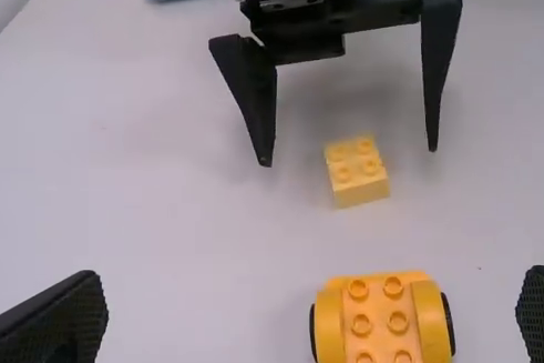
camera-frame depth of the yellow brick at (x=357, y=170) 25.1 cm
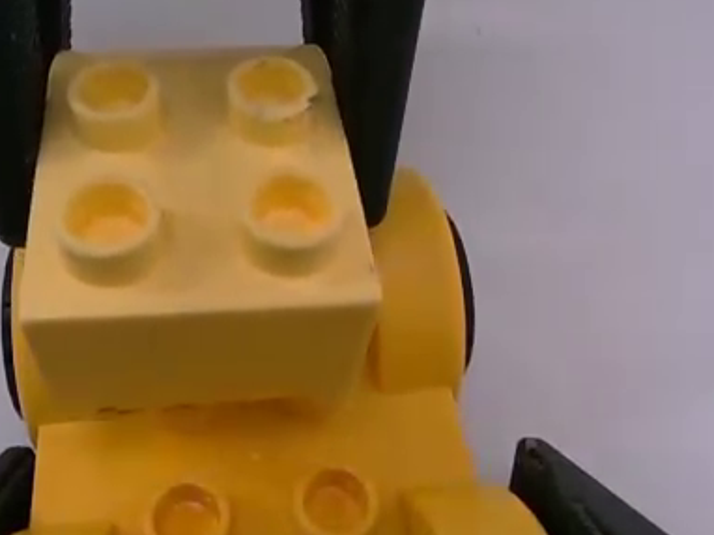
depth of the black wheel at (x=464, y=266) 9.9 cm
